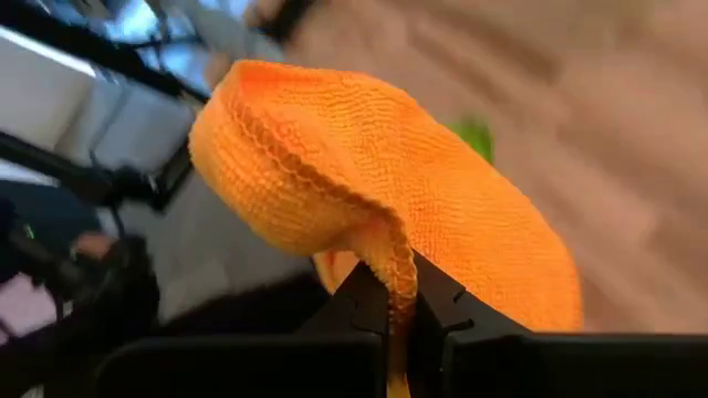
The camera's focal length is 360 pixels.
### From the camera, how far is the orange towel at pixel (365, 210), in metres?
0.087

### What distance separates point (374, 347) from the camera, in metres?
0.036

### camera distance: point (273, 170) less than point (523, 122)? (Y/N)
Y

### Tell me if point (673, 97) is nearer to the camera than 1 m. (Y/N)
Y

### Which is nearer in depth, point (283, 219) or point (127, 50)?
point (283, 219)

